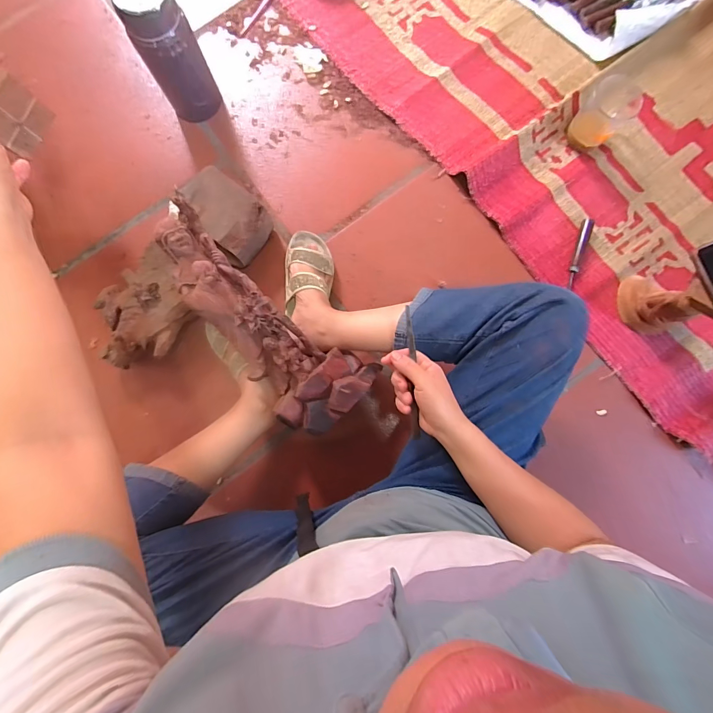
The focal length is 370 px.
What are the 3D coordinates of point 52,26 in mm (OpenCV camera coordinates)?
(-629, -681, 759)

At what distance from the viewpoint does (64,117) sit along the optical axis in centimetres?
73.4

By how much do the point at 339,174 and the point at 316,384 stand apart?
45.8cm

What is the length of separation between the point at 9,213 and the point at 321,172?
1.802ft

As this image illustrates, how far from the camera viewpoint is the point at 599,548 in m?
0.287

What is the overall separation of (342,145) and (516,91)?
1.225 feet

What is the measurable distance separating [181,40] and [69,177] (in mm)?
345

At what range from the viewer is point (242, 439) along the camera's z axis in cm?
56.9

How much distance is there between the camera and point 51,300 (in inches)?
12.13

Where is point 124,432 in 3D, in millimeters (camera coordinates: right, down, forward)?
(-426, 140, 675)

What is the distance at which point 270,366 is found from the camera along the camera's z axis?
0.581 m

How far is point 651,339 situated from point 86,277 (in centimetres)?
108.6

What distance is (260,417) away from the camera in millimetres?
581

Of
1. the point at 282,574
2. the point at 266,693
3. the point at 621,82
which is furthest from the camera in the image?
the point at 621,82

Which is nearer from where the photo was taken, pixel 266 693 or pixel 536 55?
pixel 266 693

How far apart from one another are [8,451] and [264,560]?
32.8 cm

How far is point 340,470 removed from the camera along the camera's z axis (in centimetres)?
69.6

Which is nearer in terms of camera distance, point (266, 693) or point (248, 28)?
point (266, 693)

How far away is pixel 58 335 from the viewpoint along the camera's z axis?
0.290 m

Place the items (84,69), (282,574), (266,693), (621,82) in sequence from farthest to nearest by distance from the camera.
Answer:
1. (84,69)
2. (621,82)
3. (282,574)
4. (266,693)

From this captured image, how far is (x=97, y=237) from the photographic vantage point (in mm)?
744

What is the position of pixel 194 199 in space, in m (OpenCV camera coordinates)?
(-0.279, -0.271, 0.631)

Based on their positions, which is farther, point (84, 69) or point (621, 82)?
point (84, 69)
